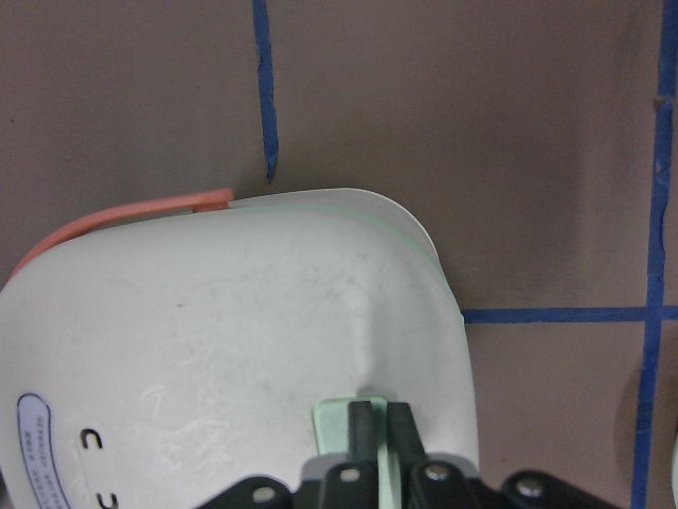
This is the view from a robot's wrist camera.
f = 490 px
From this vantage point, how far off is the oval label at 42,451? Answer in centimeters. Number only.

17.5

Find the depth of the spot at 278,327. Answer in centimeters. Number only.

15.4

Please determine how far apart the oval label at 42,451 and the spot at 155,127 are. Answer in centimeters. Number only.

22.6

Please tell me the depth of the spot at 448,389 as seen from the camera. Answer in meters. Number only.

0.157

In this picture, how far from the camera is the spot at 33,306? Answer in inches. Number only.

6.6

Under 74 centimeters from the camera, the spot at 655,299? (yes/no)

Yes

